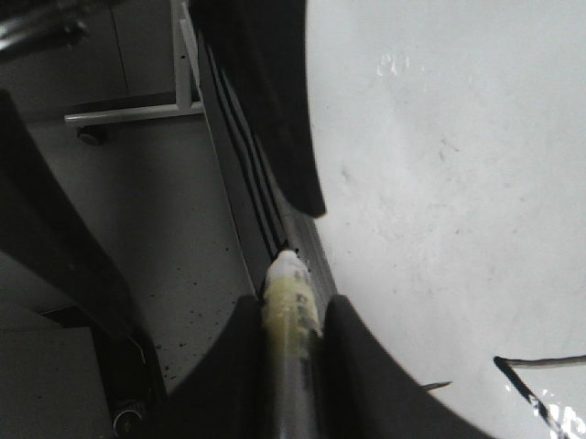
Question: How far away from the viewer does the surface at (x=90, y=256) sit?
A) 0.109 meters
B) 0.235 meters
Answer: A

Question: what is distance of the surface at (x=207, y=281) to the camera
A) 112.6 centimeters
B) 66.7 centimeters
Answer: A

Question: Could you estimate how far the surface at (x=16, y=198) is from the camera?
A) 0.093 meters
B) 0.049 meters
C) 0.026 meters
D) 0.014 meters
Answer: A

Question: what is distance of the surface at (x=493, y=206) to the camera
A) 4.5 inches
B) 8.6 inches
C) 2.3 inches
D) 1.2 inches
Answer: B

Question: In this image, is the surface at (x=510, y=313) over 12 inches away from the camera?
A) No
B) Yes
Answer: A

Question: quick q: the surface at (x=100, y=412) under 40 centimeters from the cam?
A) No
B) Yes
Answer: A

